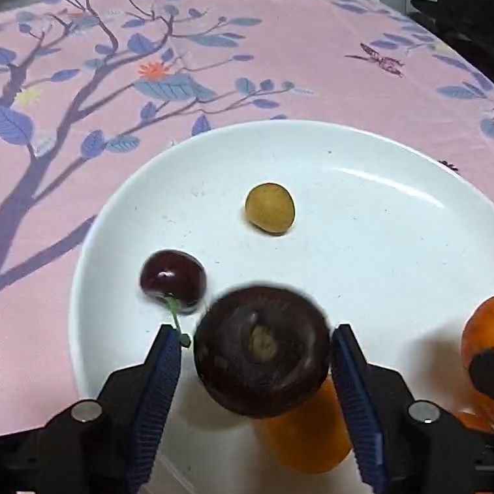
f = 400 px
If both were identical tools, which would look larger to this wrist camera, the dark cherry @ (173, 282) or the dark purple plum? -> The dark purple plum
Does nudging the dark cherry @ (173, 282) on its right side, as the camera sees it, move it farther or closer, relative to the dark purple plum? -> Farther
If I exchange the positions of the dark purple plum and the dark cherry @ (173, 282), which way does the dark cherry @ (173, 282) travel in this photo, right or left? -> Right
Suppose someone insists the dark purple plum is not closer to the camera than the dark cherry @ (173, 282). Are they right or wrong? -> Wrong
Reading the photo row by row from the top, which of the dark purple plum or the small yellow-brown fruit @ (270, 207) would you reach first? -> The small yellow-brown fruit
